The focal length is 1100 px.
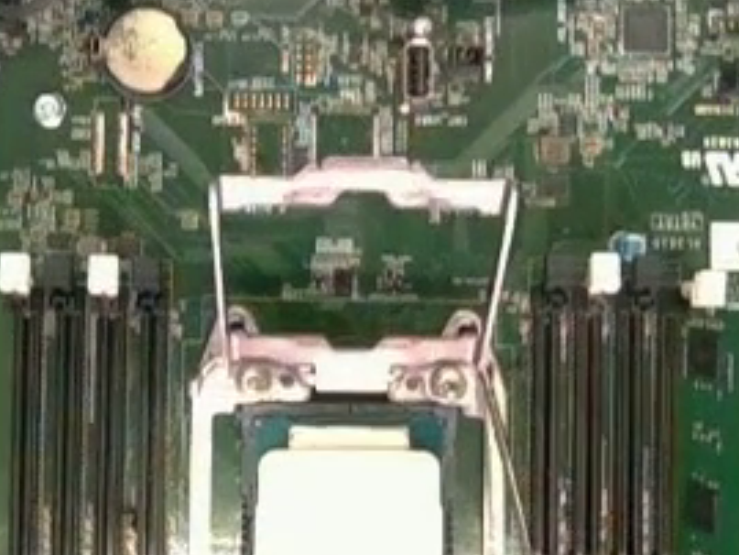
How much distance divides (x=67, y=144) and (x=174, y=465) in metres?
0.082

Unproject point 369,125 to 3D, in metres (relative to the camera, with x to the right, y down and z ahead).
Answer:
(0.000, -0.038, 0.267)

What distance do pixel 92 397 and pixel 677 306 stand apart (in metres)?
0.141

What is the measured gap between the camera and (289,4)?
0.265m

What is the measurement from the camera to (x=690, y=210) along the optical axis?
27.2 centimetres

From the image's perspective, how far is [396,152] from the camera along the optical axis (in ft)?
0.883

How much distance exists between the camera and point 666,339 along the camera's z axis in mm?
266

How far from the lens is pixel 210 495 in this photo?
0.263 meters

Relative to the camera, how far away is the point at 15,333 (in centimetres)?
25.9

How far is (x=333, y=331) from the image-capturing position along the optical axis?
10.47 inches

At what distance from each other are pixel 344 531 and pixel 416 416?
0.104 feet

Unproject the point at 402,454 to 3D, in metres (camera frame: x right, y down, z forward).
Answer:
(0.007, 0.041, 0.260)

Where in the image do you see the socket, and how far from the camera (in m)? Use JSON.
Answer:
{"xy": [215, 482], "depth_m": 0.263}

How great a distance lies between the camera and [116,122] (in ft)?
0.862

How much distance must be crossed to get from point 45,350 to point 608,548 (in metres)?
0.144
